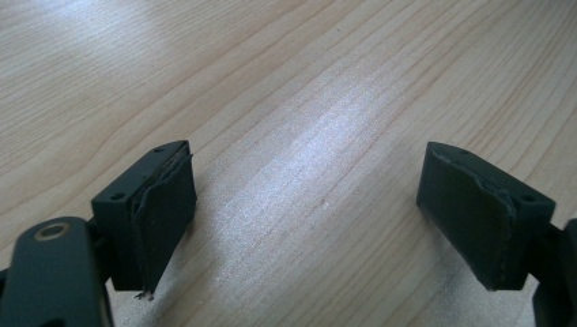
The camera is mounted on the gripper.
The spot at pixel (528, 128) from the spot at pixel (223, 120), distance?
a: 0.120 m
b: 0.189 m
Answer: a
The spot at pixel (206, 147) from the spot at pixel (153, 36), distance?
a: 0.105 m
b: 0.267 m
c: 0.167 m
d: 0.065 m
Answer: d
The spot at pixel (207, 297) from the spot at pixel (236, 209), distance in meters?
Answer: 0.028 m.
Checking: how far is the spot at pixel (236, 209) from my camera right now?
a: 0.101 m
b: 0.046 m
Answer: a
Check whether the distance from the camera to the spot at pixel (223, 120) exceeds 0.15 m.
a: Yes
b: No
Answer: b
